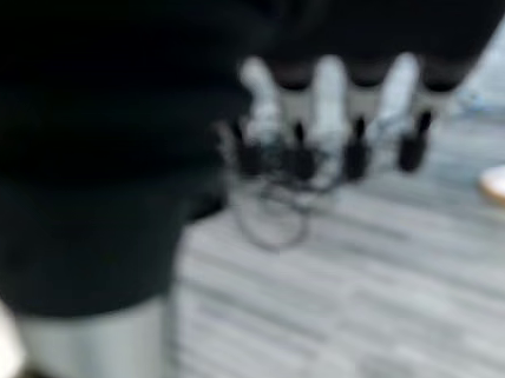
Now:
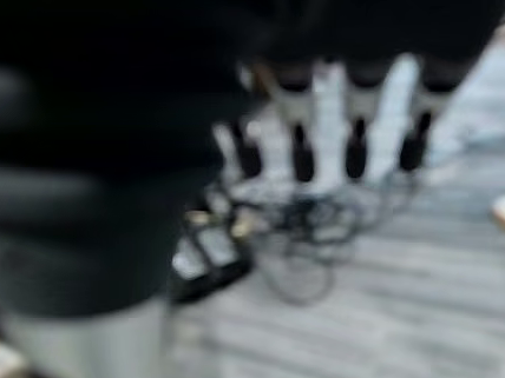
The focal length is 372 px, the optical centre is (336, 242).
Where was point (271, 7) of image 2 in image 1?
on the gripper
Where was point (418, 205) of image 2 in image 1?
hidden
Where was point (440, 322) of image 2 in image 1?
[409, 284]
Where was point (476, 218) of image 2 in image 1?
[462, 186]
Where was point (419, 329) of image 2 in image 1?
[387, 289]
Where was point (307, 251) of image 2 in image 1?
[284, 196]
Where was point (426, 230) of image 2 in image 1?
[410, 191]
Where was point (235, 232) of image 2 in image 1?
hidden
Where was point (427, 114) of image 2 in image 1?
on the gripper
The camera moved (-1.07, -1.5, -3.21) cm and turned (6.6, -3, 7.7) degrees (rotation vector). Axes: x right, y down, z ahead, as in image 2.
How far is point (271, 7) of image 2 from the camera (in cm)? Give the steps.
In image 1: it moves with the camera, so can't triangulate
Depth by eye: about 6.8 cm
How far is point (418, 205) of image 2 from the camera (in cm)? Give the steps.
In image 1: hidden, so can't triangulate
Depth by eye: about 102.3 cm
